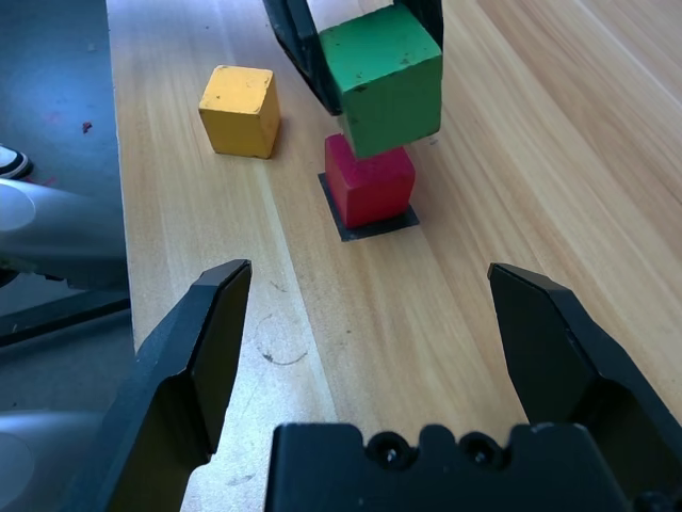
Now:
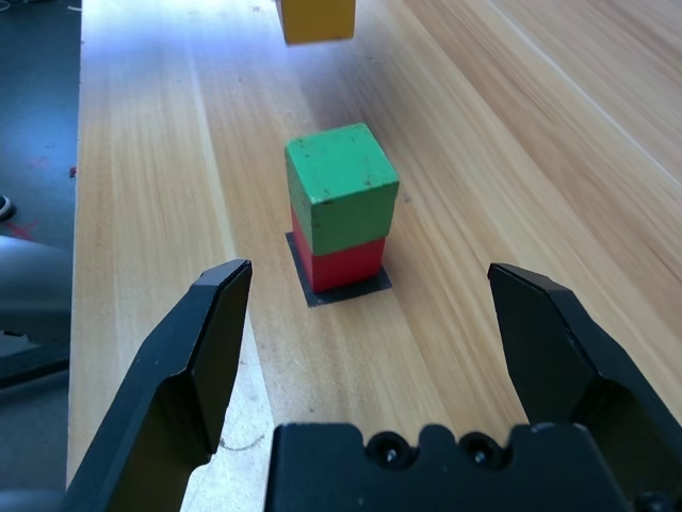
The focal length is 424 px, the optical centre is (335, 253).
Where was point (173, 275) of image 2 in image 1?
[215, 214]
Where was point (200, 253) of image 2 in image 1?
[239, 193]
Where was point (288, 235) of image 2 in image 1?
[320, 175]
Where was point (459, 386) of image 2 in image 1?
[482, 311]
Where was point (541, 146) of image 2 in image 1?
[565, 89]
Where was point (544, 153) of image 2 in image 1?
[567, 96]
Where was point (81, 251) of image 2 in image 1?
[128, 192]
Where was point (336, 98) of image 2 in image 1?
hidden
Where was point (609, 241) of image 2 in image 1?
[627, 181]
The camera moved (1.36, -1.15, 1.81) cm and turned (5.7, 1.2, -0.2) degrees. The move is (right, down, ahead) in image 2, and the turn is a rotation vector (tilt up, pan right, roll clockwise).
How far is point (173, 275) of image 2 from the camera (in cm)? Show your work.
Same point in image 1: (215, 214)
Lens distortion: small
Without the rotation = (215, 214) rotated by (-5.7, -1.2, 0.2) degrees = (206, 256)
Parallax in x = 206 − 173 = 33 px
Pixels from centre = 206 − 335 = -129 px
Depth = (focal length × move right − pixels from centre × move ahead) ÷ parallax = (424 × 1.36 − (-129) × 1.81) ÷ 33 = (576.64 − (-233.49)) ÷ 33 = 810.13 ÷ 33 = 24.5 cm
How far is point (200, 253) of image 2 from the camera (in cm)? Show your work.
Same point in image 1: (239, 193)
Lens distortion: small
Without the rotation = (239, 193) rotated by (-5.7, -1.2, 0.2) degrees = (231, 235)
Parallax in x = 231 − 200 = 31 px
Pixels from centre = 231 − 335 = -104 px
Depth = (focal length × move right − pixels from centre × move ahead) ÷ parallax = (424 × 1.36 − (-104) × 1.81) ÷ 31 = (576.64 − (-188.24)) ÷ 31 = 764.88 ÷ 31 = 24.7 cm
